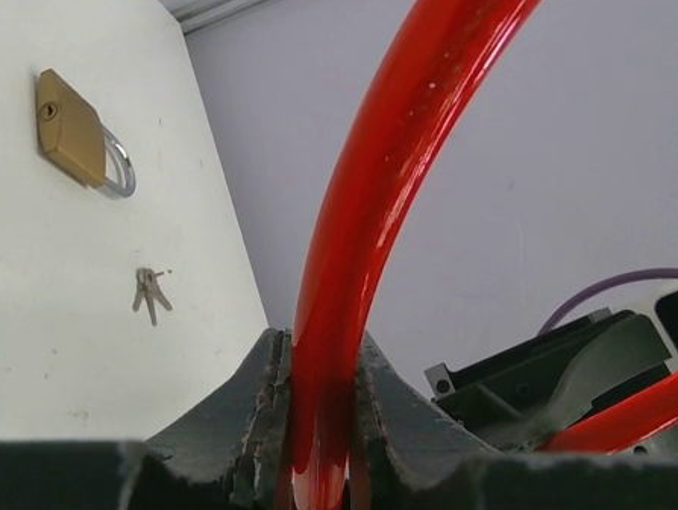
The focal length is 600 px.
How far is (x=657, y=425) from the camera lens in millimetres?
171

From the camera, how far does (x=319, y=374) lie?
104mm

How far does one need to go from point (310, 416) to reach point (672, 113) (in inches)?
29.25

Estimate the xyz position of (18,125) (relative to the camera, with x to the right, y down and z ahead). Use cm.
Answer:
(-19.5, -7.9, 35.6)

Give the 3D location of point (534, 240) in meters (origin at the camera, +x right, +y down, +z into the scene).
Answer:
(0.234, -0.017, 0.721)

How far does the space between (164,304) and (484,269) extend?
41.0 centimetres

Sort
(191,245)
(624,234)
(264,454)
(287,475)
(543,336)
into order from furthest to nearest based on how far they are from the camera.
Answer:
(624,234) → (191,245) → (543,336) → (287,475) → (264,454)

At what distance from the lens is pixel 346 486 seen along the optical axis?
119mm

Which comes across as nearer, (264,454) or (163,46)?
(264,454)

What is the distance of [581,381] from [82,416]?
25.7 cm

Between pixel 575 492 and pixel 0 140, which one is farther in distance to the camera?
pixel 0 140

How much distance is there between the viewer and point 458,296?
28.75 inches

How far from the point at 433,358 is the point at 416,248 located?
0.451ft

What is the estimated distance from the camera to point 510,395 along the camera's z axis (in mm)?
242

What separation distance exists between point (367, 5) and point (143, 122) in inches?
14.99

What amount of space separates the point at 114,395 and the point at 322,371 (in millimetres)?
296

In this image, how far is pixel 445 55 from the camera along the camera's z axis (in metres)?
0.073

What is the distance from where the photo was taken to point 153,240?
48.6 centimetres

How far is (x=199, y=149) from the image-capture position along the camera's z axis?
26.97 inches

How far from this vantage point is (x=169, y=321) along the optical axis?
465 mm

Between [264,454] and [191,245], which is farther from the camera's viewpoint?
[191,245]

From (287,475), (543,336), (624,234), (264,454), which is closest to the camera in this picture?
(264,454)

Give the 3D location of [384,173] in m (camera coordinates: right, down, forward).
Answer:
(0.006, -0.011, 0.082)
